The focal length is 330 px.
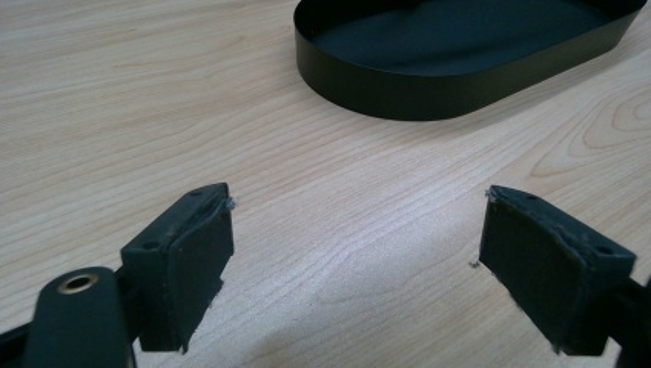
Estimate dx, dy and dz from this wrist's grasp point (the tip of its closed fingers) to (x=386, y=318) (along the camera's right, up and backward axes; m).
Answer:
(0.013, -0.043, -0.012)

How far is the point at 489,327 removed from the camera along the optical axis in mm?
123

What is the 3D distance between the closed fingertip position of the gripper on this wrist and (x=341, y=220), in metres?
0.042

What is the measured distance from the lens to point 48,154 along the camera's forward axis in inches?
7.18

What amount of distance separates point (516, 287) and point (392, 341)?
2.17 inches

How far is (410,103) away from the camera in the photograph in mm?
193

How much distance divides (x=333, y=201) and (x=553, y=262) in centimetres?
10.3

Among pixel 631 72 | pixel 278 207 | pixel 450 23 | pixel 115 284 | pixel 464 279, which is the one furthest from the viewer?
pixel 450 23

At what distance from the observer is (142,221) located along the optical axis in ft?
0.503

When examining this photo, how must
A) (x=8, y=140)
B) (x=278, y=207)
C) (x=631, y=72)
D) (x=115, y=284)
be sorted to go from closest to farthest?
(x=115, y=284) < (x=278, y=207) < (x=8, y=140) < (x=631, y=72)

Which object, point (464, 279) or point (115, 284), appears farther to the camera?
point (464, 279)

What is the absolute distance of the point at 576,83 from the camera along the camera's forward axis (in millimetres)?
230

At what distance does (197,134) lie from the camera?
0.194 metres

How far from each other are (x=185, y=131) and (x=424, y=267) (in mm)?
151

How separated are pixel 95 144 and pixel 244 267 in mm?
122

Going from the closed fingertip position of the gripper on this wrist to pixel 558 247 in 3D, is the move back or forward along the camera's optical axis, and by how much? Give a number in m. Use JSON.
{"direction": "back", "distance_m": 0.047}

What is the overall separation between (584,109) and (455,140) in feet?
0.311

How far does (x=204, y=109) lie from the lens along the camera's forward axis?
209 millimetres

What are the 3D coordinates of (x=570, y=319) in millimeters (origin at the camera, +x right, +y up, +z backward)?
(48, -27, -65)

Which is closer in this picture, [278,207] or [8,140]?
[278,207]

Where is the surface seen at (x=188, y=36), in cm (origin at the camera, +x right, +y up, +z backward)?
(-11.4, 12.3, -27.4)

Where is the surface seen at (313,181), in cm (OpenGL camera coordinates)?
(-0.6, 0.1, -17.0)

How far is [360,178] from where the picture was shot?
0.561 ft

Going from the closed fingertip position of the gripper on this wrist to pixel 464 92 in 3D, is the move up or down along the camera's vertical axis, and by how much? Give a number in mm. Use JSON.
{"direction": "up", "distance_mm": 61}

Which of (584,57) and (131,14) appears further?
(131,14)

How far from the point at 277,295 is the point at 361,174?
75mm

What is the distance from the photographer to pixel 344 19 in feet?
0.932
